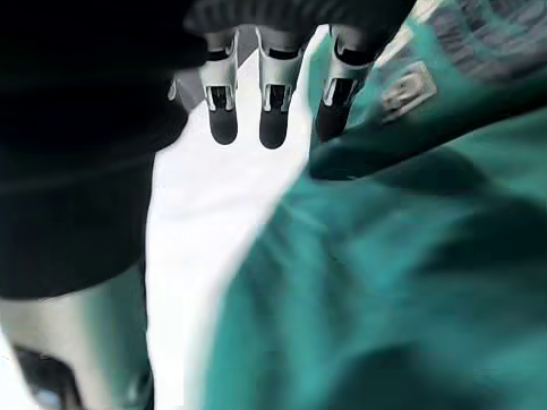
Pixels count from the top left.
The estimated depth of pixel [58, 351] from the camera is 6.4 centimeters.
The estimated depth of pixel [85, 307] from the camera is 6.4 centimeters.
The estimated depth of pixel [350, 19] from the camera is 8.2 centimeters.
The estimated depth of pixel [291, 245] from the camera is 15.7 centimeters.
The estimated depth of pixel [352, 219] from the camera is 14.5 centimeters.
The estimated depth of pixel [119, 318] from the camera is 7.0 centimeters.
